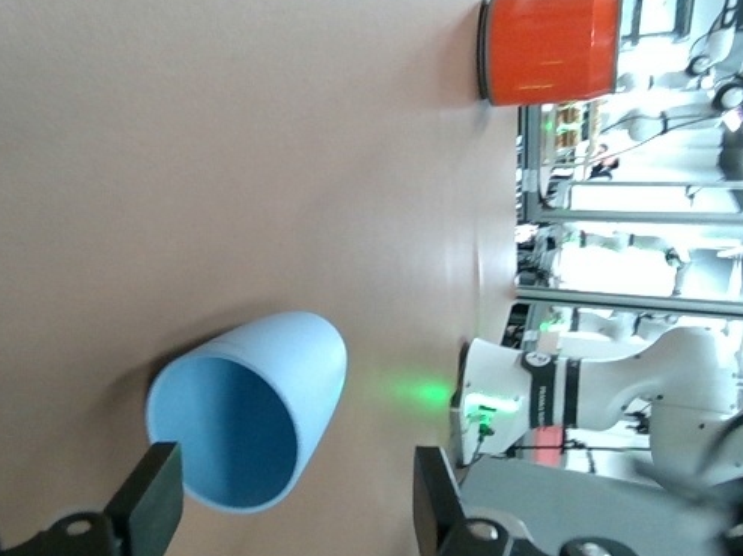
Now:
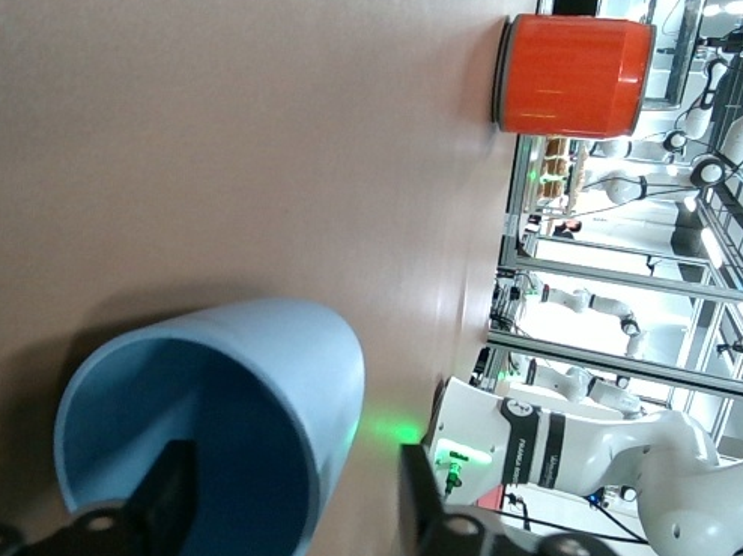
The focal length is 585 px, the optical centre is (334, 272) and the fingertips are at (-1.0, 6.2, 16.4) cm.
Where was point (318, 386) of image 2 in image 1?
[304, 383]
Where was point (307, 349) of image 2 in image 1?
[295, 354]
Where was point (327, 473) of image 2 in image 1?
[310, 445]
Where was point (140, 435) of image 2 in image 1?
[200, 419]
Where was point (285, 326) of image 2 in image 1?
[278, 339]
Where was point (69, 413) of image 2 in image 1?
[154, 412]
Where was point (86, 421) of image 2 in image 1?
[167, 415]
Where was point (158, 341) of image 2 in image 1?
[199, 360]
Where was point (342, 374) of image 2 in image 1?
[322, 370]
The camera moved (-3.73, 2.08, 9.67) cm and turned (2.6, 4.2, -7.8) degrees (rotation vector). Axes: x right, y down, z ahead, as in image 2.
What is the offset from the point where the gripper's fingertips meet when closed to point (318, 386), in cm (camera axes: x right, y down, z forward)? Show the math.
Same point in image 1: (304, 383)
Lens distortion: small
Corrected for the turn = (304, 383) rotated by (-2.6, -4.2, 7.8) degrees = (243, 403)
Disparity in x = 243 - 318 = -75 px
Pixels from centre = 243 - 334 = -91 px
Depth = (focal length * move right - pixels from centre * move ahead) / disparity = (585 * (-3.73) - (-91) * 9.67) / (-75) = (-2182.05 - (-879.97)) / (-75) = -1302.08 / (-75) = 17.4 cm
Right of the camera = (x - centre x) * depth / focal length = (318 - 334) * 17.4 / 585 = -0.5 cm
Down from the camera = (y - centre y) * depth / focal length = (386 - 272) * 17.4 / 585 = 3.4 cm
Offset = (right, down, depth) - fingertips = (-0.5, 3.4, 17.4) - (-1.0, 6.2, 16.4) = (0.5, -2.8, 1.0) cm
Would closing now pinch that exact spot? no
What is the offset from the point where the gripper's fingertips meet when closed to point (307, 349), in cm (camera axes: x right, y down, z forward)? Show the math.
Same point in image 1: (295, 354)
Lens distortion: small
Corrected for the turn = (295, 354) rotated by (-2.6, -4.2, 7.8) degrees = (239, 373)
Disparity in x = 239 - 307 = -68 px
Pixels from centre = 239 - 334 = -95 px
Depth = (focal length * move right - pixels from centre * move ahead) / disparity = (585 * (-3.73) - (-95) * 9.67) / (-68) = (-2182.05 - (-918.65)) / (-68) = -1263.4 / (-68) = 18.6 cm
Right of the camera = (x - centre x) * depth / focal length = (307 - 334) * 18.6 / 585 = -0.9 cm
Down from the camera = (y - centre y) * depth / focal length = (349 - 272) * 18.6 / 585 = 2.4 cm
Offset = (right, down, depth) - fingertips = (-0.9, 2.4, 18.6) - (-1.0, 6.2, 16.4) = (0.1, -3.8, 2.2) cm
Would closing now pinch that exact spot? no
